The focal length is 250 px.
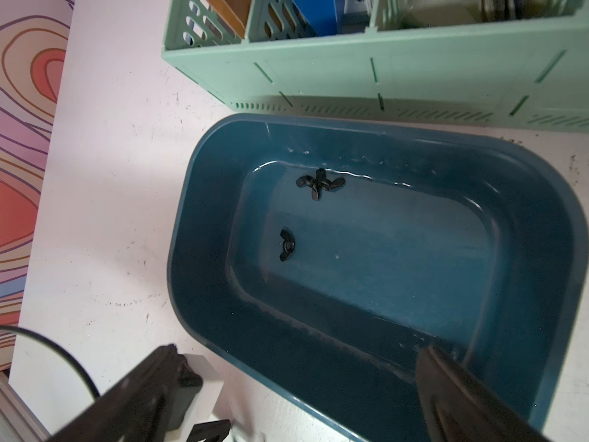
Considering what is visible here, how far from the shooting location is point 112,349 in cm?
33.8

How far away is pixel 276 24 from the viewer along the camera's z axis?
0.608 ft

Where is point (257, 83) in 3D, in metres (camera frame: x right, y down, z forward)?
(-0.030, -0.105, 0.203)

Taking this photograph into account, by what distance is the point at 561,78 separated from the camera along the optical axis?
0.117 meters

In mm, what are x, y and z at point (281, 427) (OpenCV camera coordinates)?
(-12, 177, 228)

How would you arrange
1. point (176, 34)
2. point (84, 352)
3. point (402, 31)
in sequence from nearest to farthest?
point (402, 31)
point (176, 34)
point (84, 352)

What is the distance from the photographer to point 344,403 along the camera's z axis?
0.150m

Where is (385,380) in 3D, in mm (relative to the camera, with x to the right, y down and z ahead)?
(67, 108, 178)

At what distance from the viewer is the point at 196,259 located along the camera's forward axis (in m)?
0.226

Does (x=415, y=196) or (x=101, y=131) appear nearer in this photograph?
(x=415, y=196)

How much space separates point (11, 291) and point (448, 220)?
2.356 feet

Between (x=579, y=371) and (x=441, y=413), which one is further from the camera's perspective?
(x=579, y=371)

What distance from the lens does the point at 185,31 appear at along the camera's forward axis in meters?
0.207

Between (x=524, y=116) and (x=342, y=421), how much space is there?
0.205 metres

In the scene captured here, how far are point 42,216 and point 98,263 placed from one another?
189 millimetres

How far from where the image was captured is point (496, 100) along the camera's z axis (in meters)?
0.144

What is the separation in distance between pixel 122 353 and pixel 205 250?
0.218 metres

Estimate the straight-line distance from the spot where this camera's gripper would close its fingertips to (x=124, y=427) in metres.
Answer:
0.056

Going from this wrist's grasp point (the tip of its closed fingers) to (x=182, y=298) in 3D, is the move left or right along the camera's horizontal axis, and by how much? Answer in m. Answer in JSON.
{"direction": "left", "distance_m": 0.098}

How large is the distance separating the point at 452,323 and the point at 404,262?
0.164 ft

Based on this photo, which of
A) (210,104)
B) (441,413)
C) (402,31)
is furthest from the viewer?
(210,104)

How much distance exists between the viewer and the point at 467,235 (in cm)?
17.3

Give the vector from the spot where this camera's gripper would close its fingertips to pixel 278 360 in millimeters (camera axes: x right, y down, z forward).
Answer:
(-15, 44, 86)

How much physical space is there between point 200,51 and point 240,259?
16.9 cm

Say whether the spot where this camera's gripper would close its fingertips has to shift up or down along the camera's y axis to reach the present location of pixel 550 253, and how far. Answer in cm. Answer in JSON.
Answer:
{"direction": "up", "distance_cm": 3.6}

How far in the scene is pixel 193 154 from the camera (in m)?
0.207
